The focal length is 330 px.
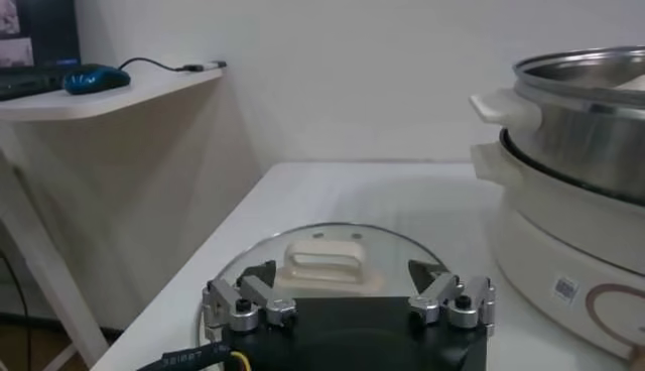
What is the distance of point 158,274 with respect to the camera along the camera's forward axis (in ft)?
3.306

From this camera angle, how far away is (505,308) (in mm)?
333

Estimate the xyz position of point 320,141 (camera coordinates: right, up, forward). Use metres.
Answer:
(-0.010, 0.100, 0.711)

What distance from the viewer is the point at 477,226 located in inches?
18.20

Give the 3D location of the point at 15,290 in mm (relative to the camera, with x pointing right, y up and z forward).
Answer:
(-1139, -375, 1206)

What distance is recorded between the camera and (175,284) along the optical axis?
41.3 cm

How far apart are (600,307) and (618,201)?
0.318 ft

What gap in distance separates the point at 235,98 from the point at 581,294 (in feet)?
2.170

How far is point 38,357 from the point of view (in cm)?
119.7

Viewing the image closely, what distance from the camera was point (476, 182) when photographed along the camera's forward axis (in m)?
0.574

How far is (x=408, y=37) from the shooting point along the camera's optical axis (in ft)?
1.932

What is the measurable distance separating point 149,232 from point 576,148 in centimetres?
98.9

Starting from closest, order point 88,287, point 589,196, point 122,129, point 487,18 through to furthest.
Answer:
1. point 589,196
2. point 487,18
3. point 122,129
4. point 88,287

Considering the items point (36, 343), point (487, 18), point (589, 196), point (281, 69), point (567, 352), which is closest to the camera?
point (589, 196)

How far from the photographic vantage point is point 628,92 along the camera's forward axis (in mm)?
206

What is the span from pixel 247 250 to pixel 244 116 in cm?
36.7

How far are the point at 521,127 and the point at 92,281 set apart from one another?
1312mm

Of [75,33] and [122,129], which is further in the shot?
[122,129]

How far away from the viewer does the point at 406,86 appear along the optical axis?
2.052ft

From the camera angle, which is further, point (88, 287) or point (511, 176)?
point (88, 287)

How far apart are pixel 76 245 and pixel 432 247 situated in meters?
1.117

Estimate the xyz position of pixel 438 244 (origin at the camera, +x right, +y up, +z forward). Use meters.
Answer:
(0.149, -0.073, 0.436)

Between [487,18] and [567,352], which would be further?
[487,18]
